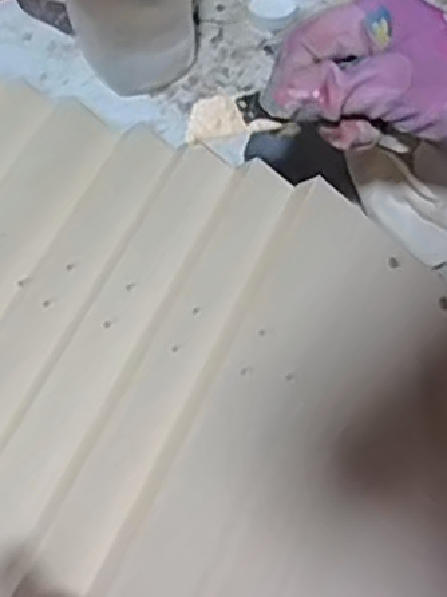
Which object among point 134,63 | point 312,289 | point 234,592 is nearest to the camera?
point 234,592

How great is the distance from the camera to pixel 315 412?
320mm

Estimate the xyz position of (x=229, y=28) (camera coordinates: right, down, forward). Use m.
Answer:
(0.004, -0.187, 0.564)

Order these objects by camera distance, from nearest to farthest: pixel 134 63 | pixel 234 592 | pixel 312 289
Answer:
pixel 234 592 < pixel 312 289 < pixel 134 63

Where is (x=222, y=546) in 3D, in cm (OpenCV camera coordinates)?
(0.0, 8.4, 29.3)

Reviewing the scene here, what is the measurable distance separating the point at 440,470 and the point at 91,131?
20.6 cm

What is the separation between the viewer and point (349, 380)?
1.091 ft

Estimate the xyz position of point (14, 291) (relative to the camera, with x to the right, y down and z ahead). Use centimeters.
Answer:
(-8.0, -0.3, 32.6)

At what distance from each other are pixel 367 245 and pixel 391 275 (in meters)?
0.016

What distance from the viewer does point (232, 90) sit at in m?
0.545

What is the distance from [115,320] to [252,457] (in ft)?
0.235

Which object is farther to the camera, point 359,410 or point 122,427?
point 359,410

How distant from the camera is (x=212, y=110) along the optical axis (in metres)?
0.348

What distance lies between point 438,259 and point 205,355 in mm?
197

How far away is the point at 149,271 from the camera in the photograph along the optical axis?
1.069 ft

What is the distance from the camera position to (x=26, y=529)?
29.0 centimetres

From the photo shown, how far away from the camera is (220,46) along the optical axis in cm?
55.7

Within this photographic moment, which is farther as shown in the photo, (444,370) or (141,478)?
(444,370)

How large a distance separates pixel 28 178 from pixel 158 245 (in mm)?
62

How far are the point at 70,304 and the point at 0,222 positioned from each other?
0.152ft

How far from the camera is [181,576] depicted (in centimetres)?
28.6

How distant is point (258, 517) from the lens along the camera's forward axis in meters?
0.300
